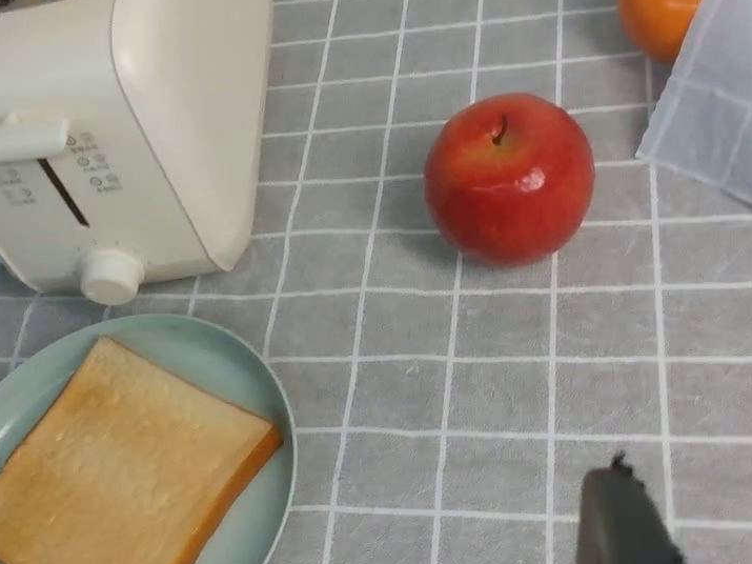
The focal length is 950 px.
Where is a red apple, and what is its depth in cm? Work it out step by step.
Location: (510, 175)
Edges: (510, 94), (510, 265)
Size in the image = 265 - 94 = 171 px
True size ≈ 8.1 cm
Depth = focal length * true size / size in the image = 950 * 8.1 / 171 = 45.0 cm
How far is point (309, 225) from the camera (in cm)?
53.5
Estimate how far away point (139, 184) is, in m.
0.45
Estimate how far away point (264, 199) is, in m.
0.56
